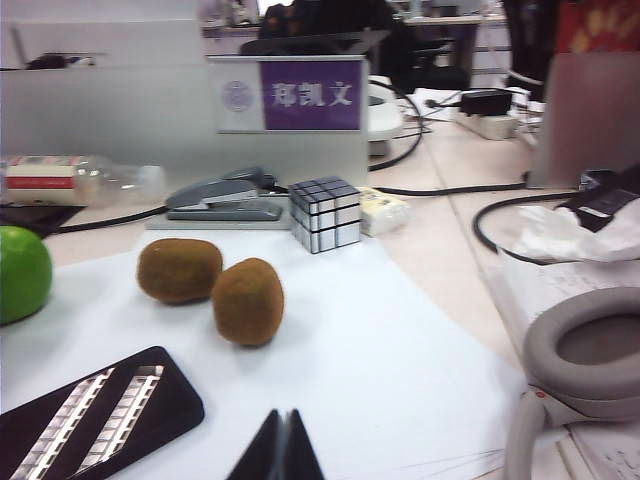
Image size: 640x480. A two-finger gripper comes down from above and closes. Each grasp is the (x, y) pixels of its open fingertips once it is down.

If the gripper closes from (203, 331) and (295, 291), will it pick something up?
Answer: Yes

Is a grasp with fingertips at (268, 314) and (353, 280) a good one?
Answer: No

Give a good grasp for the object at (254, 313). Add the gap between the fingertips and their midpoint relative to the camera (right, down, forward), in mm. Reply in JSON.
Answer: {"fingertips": [[198, 316], [297, 299]], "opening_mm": 75, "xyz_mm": [-58, 52, 342]}

